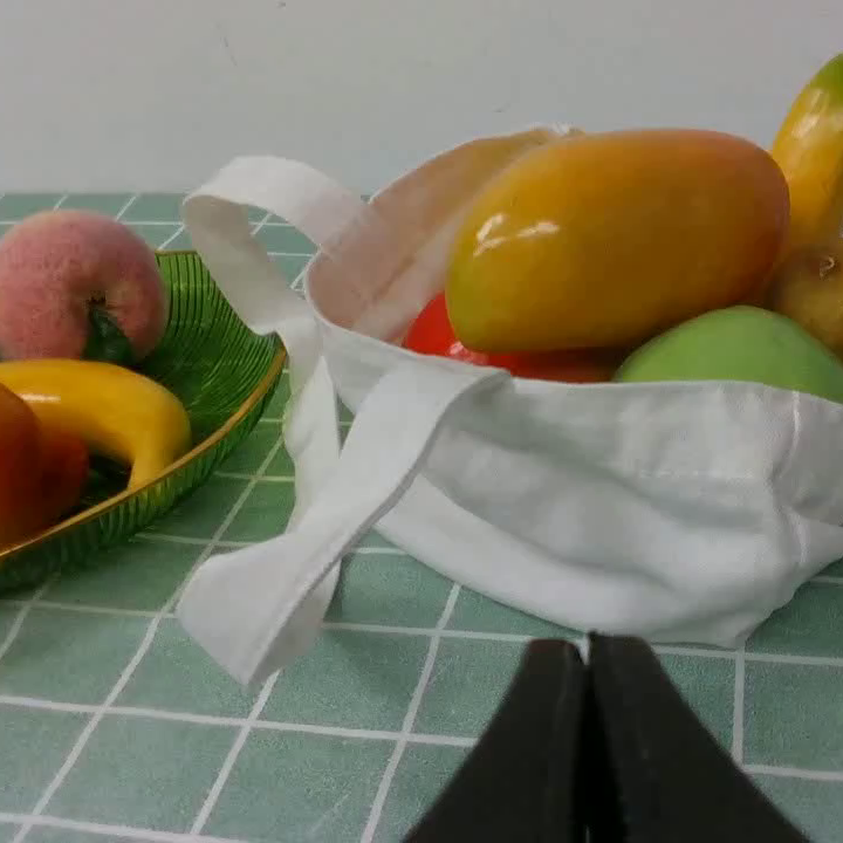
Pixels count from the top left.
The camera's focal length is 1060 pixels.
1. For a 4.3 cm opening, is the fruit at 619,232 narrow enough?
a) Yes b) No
b) No
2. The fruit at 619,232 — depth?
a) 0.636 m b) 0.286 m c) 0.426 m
b) 0.286 m
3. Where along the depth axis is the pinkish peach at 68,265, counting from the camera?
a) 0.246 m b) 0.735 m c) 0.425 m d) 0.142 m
c) 0.425 m
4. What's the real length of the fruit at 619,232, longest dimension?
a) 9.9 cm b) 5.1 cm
a) 9.9 cm
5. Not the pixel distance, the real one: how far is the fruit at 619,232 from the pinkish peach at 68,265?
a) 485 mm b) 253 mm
b) 253 mm
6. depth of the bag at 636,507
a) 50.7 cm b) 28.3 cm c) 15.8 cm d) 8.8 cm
b) 28.3 cm
